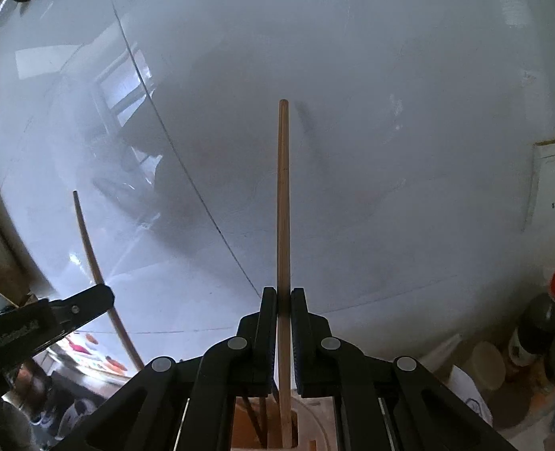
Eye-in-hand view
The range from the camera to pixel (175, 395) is 6.1 centimetres.
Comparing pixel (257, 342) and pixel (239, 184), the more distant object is pixel (239, 184).
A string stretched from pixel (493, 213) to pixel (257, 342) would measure 21.4 centimetres.
